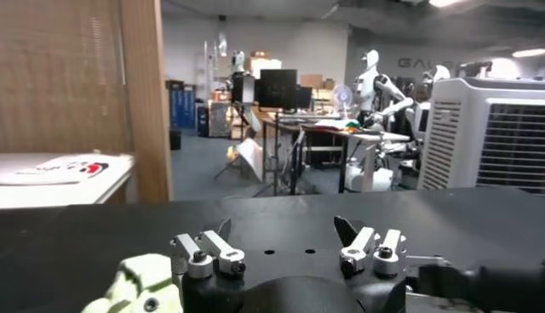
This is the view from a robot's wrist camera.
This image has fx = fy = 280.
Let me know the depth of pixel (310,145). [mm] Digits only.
4163
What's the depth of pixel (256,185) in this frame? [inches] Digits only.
127.1
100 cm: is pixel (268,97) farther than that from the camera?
yes
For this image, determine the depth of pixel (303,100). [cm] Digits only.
414.5
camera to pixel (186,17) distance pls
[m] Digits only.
6.612
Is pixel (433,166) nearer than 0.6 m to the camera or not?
no
